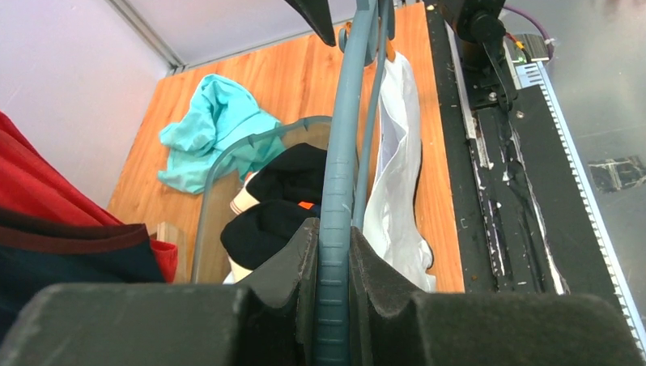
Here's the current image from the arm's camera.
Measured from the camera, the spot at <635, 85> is 463 millimeters away.
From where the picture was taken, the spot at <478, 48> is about 528 millimeters away.
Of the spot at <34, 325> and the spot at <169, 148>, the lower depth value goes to the spot at <34, 325>.
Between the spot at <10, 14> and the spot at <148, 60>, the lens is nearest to the spot at <10, 14>.
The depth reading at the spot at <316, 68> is 739 millimeters.
